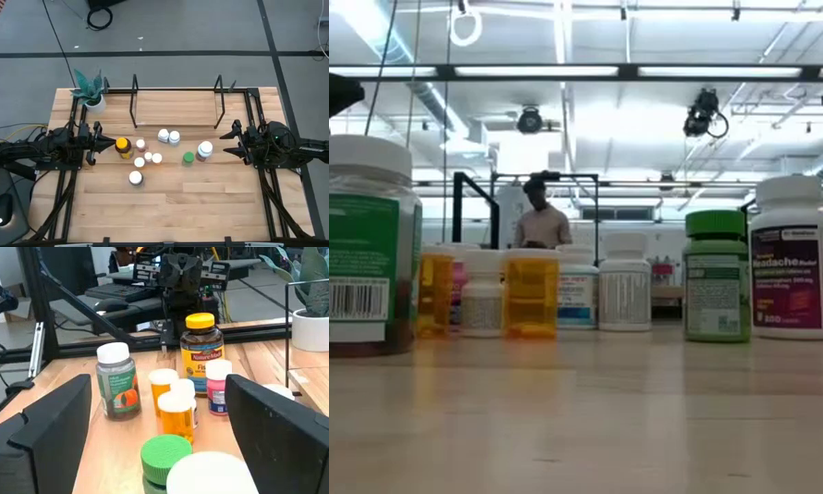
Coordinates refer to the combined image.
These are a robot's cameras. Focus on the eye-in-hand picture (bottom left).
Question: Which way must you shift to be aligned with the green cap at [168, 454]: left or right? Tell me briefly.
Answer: Looks like right.

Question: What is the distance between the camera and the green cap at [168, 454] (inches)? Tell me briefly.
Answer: The depth is 10 in.

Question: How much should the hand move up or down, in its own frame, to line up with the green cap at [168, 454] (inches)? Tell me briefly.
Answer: It's 5 in down.

